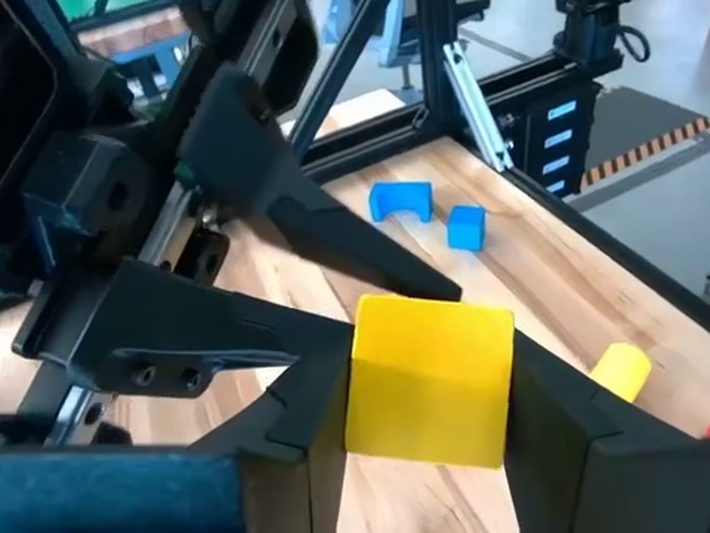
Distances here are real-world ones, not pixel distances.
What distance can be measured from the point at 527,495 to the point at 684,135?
7.690 feet

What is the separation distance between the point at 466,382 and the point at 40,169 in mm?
104

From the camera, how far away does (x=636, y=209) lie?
1.656 metres

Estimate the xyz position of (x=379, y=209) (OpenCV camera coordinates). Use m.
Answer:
(0.026, -0.060, 0.504)

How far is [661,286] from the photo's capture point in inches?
14.64

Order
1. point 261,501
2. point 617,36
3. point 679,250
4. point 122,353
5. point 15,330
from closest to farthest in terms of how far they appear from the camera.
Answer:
point 261,501 → point 122,353 → point 15,330 → point 617,36 → point 679,250

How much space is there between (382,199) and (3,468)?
0.478 metres

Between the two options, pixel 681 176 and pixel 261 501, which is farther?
pixel 681 176

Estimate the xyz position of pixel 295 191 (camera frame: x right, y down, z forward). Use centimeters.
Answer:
(-1.6, -2.0, 12.9)

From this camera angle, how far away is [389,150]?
58.9 cm

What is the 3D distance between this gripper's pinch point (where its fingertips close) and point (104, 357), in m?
0.074

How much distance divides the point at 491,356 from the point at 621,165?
6.748ft

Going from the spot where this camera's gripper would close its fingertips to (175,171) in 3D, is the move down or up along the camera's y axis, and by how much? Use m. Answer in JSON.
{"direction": "up", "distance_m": 0.045}

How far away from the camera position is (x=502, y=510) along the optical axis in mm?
282

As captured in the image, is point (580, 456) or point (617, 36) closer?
point (580, 456)

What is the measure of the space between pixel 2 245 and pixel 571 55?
0.711 metres

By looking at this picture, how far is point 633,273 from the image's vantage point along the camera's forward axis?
1.276ft

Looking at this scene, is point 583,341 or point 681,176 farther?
point 681,176

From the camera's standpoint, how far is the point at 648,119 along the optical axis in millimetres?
2028

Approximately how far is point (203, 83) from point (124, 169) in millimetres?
36

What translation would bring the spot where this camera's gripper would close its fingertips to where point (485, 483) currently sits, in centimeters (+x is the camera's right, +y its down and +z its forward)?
(6.7, 11.6, 18.6)

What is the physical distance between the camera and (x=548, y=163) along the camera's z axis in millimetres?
685

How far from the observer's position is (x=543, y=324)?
37.1 centimetres

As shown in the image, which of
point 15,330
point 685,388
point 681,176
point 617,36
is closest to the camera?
point 685,388

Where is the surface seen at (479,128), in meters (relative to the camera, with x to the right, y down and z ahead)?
(0.142, -0.156, 0.537)

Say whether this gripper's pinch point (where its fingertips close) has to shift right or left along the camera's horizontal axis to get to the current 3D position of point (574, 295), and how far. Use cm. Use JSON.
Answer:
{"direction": "right", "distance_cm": 16.6}

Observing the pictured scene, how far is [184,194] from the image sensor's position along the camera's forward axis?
0.432 ft
